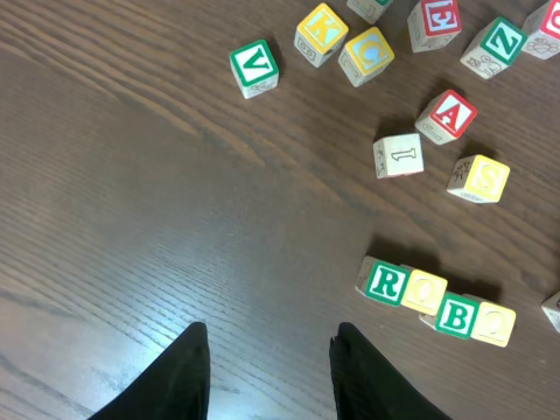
Input: Which way should the camera pan to push the block near (494,48) further from the centre of the view, right or left?
Output: Left
Input: Suppose a sheet of paper hides the photo's left half. Would most of the block near (494,48) be hidden?
Output: No
Input: Suppose a robot drags the yellow cube near (496,316) a little to the left. Relative to the image, is that away from the centre or toward the centre?
Output: Toward the centre
Input: To approach the yellow cube near (496,316) from its side facing toward the gripper, should you come in from the right or left, in the camera's view?
Output: Left
